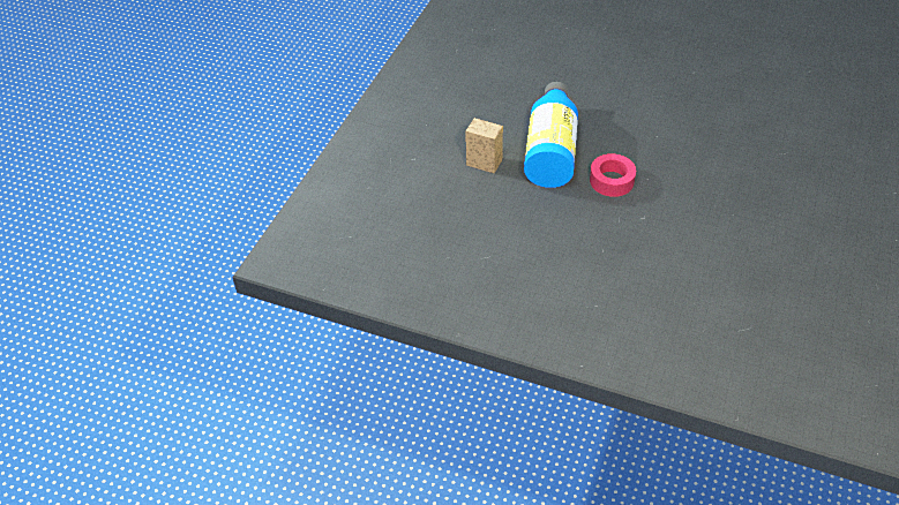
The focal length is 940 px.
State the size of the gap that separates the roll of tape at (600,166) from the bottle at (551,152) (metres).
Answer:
0.021m.
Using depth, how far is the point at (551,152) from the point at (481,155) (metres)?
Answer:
0.088m.
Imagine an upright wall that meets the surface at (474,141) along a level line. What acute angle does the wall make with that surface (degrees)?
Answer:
0°.
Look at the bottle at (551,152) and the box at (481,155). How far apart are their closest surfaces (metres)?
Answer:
0.029m.
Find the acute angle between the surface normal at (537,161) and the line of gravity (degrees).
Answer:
90°.
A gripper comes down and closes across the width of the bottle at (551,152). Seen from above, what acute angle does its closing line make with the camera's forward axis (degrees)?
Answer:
82°.
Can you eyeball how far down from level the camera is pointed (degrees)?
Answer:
49°.
